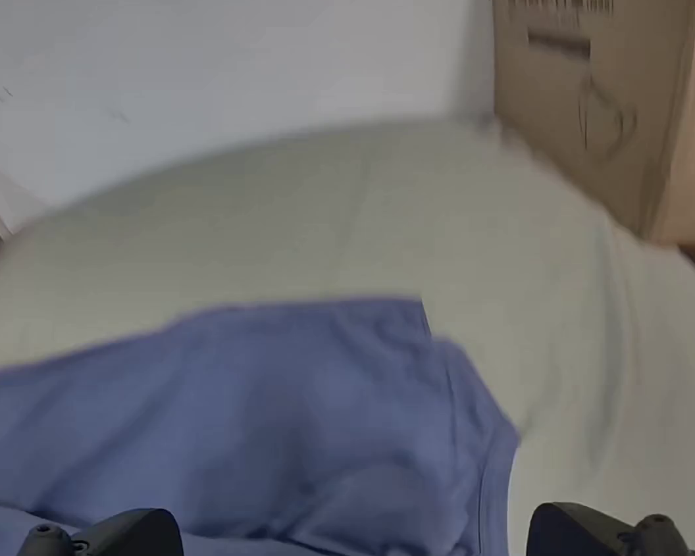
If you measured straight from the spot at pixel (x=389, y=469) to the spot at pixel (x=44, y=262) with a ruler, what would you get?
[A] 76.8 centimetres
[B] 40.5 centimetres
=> [A]
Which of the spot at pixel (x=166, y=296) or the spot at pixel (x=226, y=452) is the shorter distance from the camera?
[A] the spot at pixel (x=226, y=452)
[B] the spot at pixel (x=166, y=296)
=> [A]
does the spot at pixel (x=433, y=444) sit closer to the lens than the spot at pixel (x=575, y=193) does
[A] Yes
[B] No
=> [A]
